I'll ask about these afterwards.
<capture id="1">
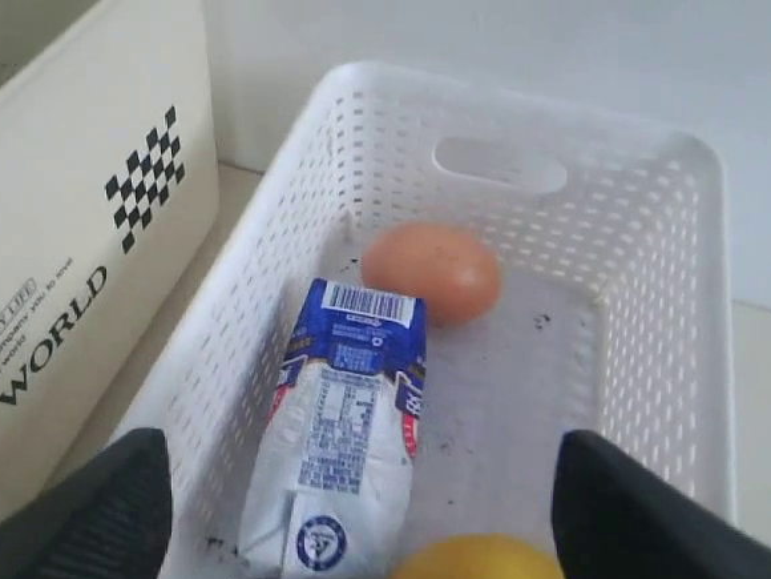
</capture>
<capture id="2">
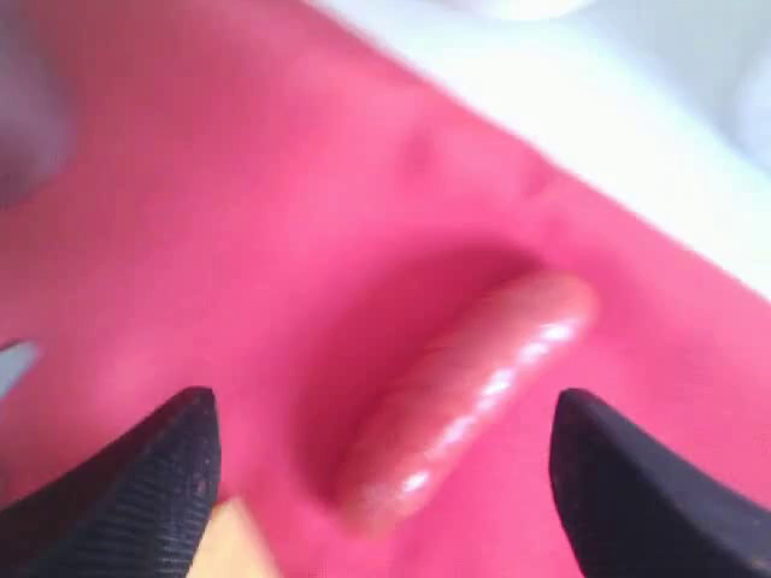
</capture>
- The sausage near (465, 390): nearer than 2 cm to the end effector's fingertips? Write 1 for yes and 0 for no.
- 0
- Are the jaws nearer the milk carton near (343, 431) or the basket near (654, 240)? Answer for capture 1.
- The milk carton.
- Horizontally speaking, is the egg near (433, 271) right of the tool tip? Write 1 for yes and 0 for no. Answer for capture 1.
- 1
